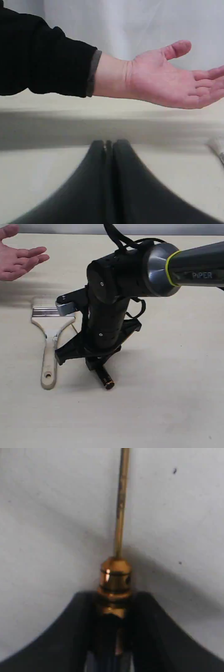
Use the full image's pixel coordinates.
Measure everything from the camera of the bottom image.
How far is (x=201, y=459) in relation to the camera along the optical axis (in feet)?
0.311

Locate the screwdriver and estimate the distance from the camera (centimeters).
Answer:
(116, 574), 10.4 centimeters

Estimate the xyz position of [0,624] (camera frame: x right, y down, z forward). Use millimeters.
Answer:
(-49, 28, 122)

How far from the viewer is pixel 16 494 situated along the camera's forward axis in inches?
4.10

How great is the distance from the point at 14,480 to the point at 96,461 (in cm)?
3.1

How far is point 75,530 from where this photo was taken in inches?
4.19

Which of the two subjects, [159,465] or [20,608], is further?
[20,608]

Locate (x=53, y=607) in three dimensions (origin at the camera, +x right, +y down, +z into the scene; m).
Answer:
(-0.025, 0.020, 0.117)

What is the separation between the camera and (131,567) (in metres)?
0.110

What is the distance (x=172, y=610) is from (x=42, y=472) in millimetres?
73

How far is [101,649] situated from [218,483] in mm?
68

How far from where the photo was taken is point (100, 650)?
7.3cm

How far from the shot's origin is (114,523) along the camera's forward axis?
10.5cm

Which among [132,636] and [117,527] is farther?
[117,527]

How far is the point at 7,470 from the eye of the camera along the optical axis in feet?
0.333

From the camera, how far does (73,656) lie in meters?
0.070

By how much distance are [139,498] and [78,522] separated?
2.4 cm
